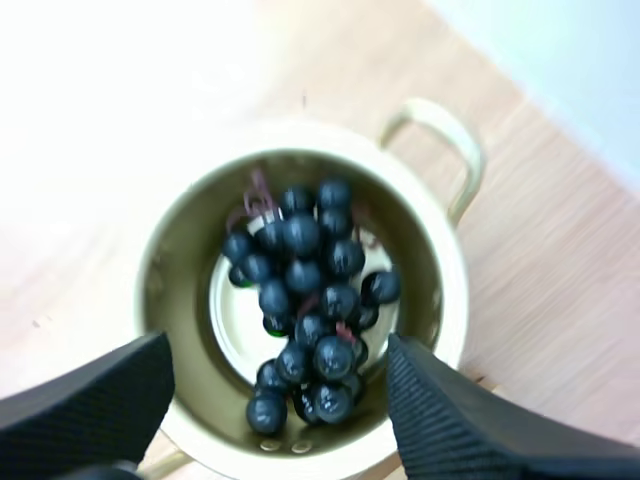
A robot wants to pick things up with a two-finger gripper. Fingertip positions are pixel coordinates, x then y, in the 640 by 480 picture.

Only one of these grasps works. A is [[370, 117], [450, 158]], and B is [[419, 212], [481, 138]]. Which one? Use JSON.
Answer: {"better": "B", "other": "finger_hits_object"}

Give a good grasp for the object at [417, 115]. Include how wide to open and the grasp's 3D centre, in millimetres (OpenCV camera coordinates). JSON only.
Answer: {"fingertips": [[424, 214], [447, 106]], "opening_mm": 59, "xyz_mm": [57, -43, 194]}

